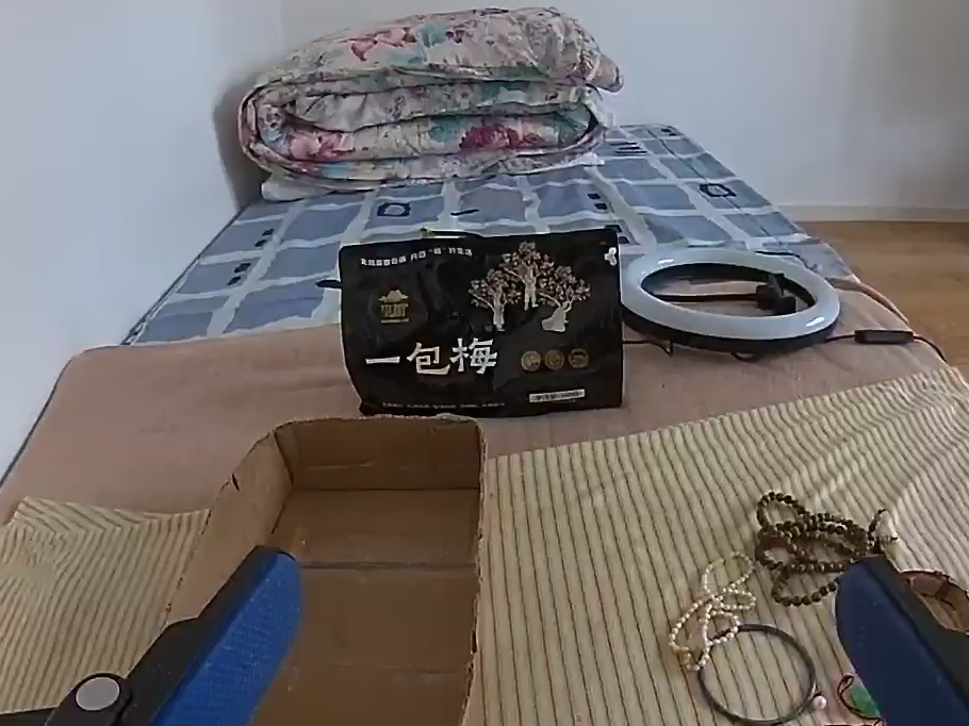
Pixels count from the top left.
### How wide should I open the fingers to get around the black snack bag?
~0.152 metres.

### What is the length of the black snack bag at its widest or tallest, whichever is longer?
~0.235 metres.

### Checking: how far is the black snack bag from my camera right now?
~0.546 metres.

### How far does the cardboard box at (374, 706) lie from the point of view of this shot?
~0.323 metres.

